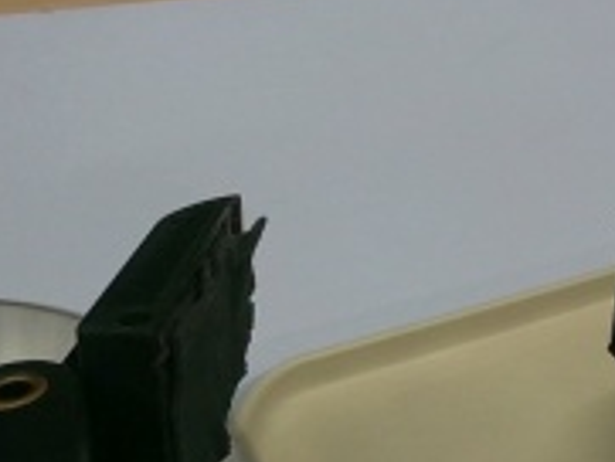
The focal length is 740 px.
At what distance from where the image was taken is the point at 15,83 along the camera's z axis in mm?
340

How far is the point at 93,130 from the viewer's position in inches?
12.81

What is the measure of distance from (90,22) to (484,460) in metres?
0.280

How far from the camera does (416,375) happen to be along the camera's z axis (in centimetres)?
25.6

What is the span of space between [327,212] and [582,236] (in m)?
0.111

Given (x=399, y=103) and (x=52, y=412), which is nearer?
(x=52, y=412)

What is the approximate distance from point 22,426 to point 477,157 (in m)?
0.295

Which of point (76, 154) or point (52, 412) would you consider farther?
point (76, 154)

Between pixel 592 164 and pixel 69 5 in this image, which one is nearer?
pixel 592 164

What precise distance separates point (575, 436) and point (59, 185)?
8.57 inches

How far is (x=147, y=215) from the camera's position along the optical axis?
297 millimetres

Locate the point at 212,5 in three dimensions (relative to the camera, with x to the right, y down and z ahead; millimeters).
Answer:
(-50, -120, 396)

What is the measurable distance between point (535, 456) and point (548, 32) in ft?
0.874

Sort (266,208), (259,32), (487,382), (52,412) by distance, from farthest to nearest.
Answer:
(259,32) → (266,208) → (487,382) → (52,412)

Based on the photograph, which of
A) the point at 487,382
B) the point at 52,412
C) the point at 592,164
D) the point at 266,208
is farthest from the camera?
the point at 592,164

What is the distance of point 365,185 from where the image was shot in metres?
0.319

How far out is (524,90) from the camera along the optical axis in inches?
14.77

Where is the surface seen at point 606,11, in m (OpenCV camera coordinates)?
(0.183, -0.134, 0.437)

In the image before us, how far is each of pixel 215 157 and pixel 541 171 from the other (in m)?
0.149

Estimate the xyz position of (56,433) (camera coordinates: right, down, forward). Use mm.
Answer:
(-22, 17, 66)

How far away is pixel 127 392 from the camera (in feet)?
0.238

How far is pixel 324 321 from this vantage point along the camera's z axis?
27.1cm

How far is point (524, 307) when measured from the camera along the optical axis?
0.271m
